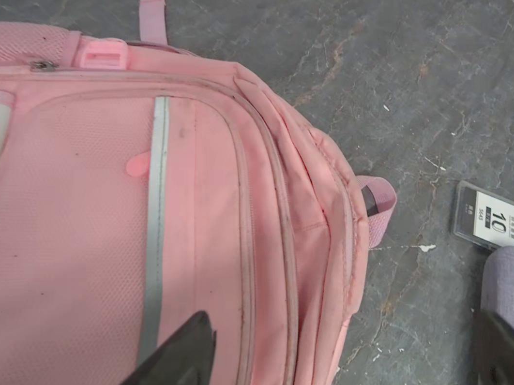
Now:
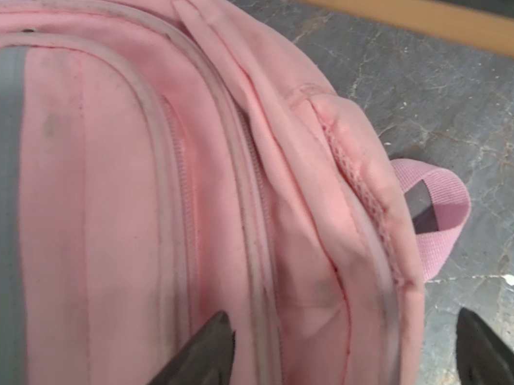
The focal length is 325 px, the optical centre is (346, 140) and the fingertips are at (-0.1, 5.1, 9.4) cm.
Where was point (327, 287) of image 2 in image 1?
[318, 217]
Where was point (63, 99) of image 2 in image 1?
[187, 121]
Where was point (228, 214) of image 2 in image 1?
[267, 182]
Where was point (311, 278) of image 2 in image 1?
[310, 213]
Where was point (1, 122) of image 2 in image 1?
[150, 133]
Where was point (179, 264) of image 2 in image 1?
[247, 204]
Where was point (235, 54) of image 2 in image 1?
[274, 103]
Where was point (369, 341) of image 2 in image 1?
[340, 247]
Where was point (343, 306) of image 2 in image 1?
[327, 228]
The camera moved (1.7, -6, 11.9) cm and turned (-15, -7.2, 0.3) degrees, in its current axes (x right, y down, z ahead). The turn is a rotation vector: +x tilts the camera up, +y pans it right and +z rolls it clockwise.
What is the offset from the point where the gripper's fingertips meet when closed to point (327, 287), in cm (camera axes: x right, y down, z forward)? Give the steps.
Match in image 1: (318, 217)
Lens distortion: small
Corrected for the turn = (318, 217) rotated by (15, 7.2, -0.3) degrees = (360, 130)
Disparity in y = 130 - 287 = -157 px
Pixels from centre = 130 - 140 = -10 px
Depth = (focal length * move down - pixels from centre * move ahead) / disparity = (325 * (-6) - (-10) * 11.9) / (-157) = (-1950 - (-119)) / (-157) = -1831 / (-157) = 11.7 cm
Right of the camera ~ -0.7 cm
Down from the camera ~ 4.9 cm
Offset = (right, down, depth) - fingertips = (-0.7, 4.9, 11.7) - (-0.1, 5.1, 9.4) = (-0.6, -0.2, 2.3) cm
Between the fingers? no
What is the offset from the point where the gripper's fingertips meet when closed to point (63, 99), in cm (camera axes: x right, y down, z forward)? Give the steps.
Match in image 1: (187, 121)
Lens distortion: small
Corrected for the turn = (187, 121) rotated by (15, 7.2, -0.3) degrees = (228, 36)
Disparity in x = 228 - 63 = 165 px
Pixels from centre = 228 - 346 = -118 px
Depth = (focal length * move right - pixels from centre * move ahead) / disparity = (325 * 1.7 - (-118) * 11.9) / 165 = (552.5 - (-1404.2)) / 165 = 1956.7 / 165 = 11.9 cm
Right of the camera = (x - centre x) * depth / focal length = (63 - 346) * 11.9 / 325 = -10.4 cm
Down from the camera = (y - centre y) * depth / focal length = (99 - 140) * 11.9 / 325 = -1.5 cm
Offset = (right, down, depth) - fingertips = (-10.4, -1.5, 11.9) - (-0.1, 5.1, 9.4) = (-10.3, -6.6, 2.5) cm
Between the fingers? no
